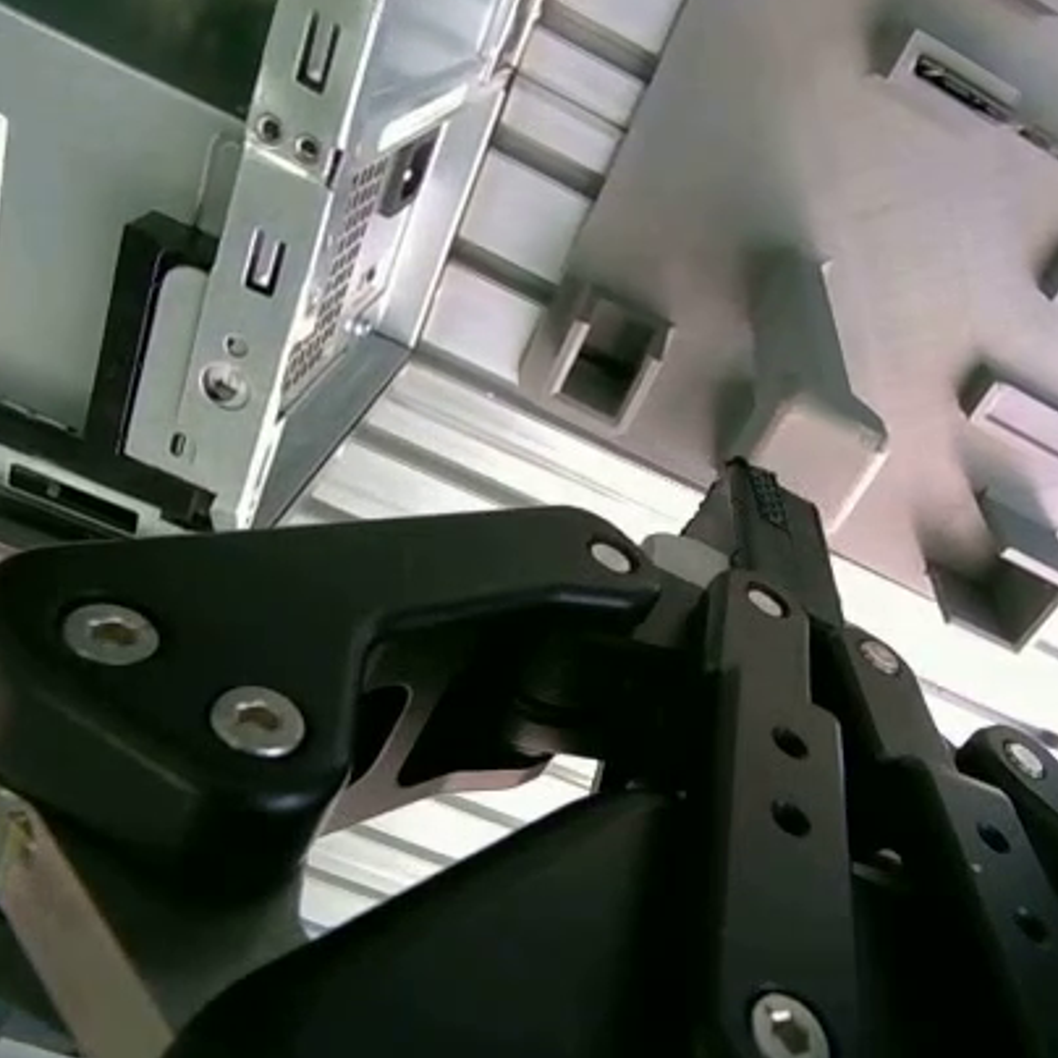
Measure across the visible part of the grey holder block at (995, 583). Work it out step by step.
Physical span ≈ 5.0 cm
Opposite edges: (963, 626), (1043, 523)
Span in the image = √((1043 − 963)² + (626 − 523)²) = 130 px
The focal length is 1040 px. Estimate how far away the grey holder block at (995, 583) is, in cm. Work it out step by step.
Distance = focal length × physical span / span in the image = 1040 × 5.0 / 130 = 40.0 cm
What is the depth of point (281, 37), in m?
0.167
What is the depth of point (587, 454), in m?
0.391
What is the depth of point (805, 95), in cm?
31.8
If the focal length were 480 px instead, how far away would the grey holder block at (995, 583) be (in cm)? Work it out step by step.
Distance = focal length × physical span / span in the image = 480 × 5.0 / 130 = 18.5 cm
